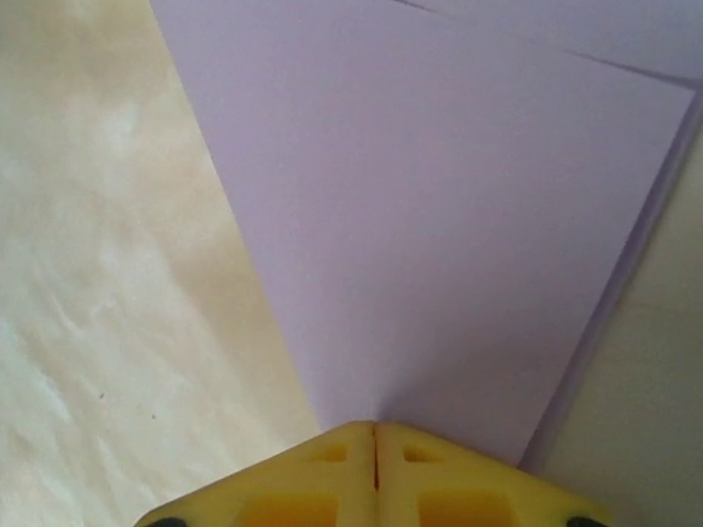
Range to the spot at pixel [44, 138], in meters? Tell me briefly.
Roughly 0.126 meters.
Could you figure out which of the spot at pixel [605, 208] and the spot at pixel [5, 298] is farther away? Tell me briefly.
The spot at pixel [5, 298] is more distant.
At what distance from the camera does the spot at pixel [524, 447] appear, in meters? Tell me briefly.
0.083 meters.
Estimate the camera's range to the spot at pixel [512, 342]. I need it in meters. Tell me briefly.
Depth: 0.080 meters.
